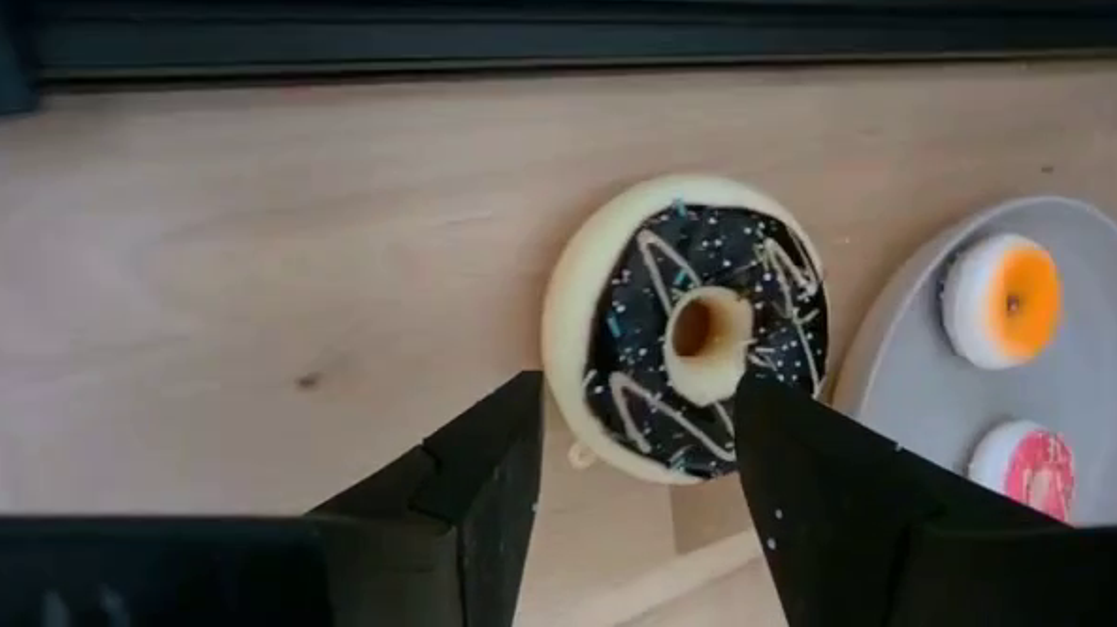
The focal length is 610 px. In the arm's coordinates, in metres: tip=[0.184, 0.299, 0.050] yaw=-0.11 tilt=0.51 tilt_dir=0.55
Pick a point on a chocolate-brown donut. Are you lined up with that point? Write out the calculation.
Chocolate-brown donut: at (692, 326)
Going straight down, the gripper lands at: (577, 374)
Offset right in the picture ≈ 0.040 m
Offset up in the picture ≈ 0.008 m
Picture right, in the arm's axes = (cos(yaw), sin(yaw)) = (cos(-0.11), sin(-0.11)) = (0.994, -0.110)
Picture up, in the arm's axes = (-sin(yaw), cos(yaw)) = (0.110, 0.994)
Move = offset right × picture right + offset up × picture up = 0.040 × (0.994, -0.110) + 0.008 × (0.110, 0.994) = (0.041, 0.004) m
Target = tip + move = (0.184, 0.299) + (0.041, 0.004) = (0.225, 0.303) m
Distance to move = √(0.041² + 0.004²) = 0.041 m
Lined up (within 0.02 m)? 0.041 ≥ 0.02, so no
